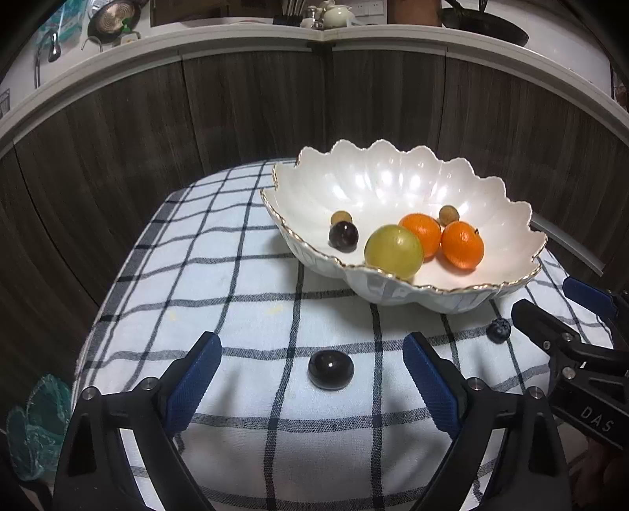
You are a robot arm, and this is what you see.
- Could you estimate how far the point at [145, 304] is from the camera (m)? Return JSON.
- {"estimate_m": 0.191}
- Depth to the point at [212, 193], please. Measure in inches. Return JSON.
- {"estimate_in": 13.7}
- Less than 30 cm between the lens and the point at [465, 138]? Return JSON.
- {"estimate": false}
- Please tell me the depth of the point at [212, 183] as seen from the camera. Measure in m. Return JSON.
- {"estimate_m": 0.376}
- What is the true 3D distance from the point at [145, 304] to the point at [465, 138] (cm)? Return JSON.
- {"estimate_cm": 68.2}
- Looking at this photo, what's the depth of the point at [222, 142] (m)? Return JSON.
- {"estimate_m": 0.497}
